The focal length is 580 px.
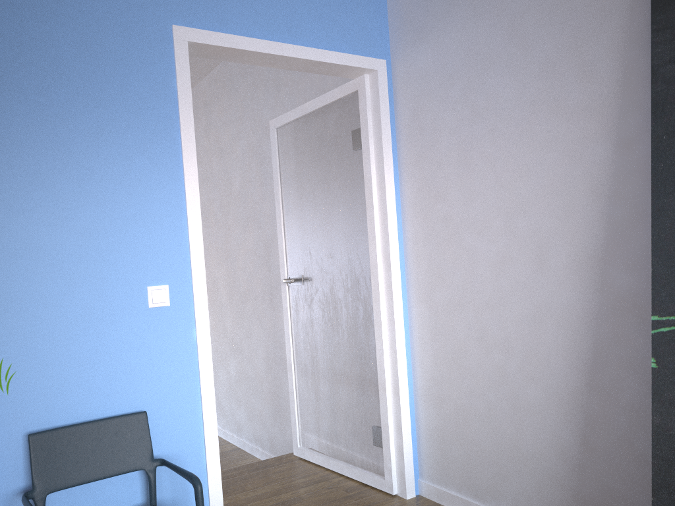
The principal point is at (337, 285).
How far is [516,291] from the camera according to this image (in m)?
2.29

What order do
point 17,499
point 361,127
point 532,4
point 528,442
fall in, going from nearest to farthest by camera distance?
point 17,499 < point 532,4 < point 528,442 < point 361,127

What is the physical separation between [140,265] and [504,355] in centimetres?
147

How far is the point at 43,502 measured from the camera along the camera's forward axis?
190cm

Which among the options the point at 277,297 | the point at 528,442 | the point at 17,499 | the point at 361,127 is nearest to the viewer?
the point at 17,499

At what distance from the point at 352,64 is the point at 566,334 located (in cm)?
154

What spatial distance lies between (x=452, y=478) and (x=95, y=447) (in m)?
1.55

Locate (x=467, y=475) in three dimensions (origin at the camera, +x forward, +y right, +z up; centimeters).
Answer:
(260, 58, -85)

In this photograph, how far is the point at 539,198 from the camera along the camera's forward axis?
7.10 ft

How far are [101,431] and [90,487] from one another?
22cm

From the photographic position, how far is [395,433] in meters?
2.87

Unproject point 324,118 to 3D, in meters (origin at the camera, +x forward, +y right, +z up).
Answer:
(3.13, -0.07, 0.89)

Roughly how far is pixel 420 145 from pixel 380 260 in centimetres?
58

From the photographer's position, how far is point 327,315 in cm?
324

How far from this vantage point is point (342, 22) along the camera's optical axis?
268 cm

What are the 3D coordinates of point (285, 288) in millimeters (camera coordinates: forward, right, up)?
(3564, -320, -23)

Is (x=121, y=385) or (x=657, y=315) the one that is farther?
(x=121, y=385)

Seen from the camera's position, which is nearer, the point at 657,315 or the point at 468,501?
the point at 657,315

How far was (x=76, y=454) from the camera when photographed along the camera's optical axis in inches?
78.4

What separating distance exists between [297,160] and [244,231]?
1.23 m

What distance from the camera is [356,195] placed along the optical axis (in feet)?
9.71

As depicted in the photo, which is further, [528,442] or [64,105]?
[528,442]

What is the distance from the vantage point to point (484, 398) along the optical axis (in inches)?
97.5
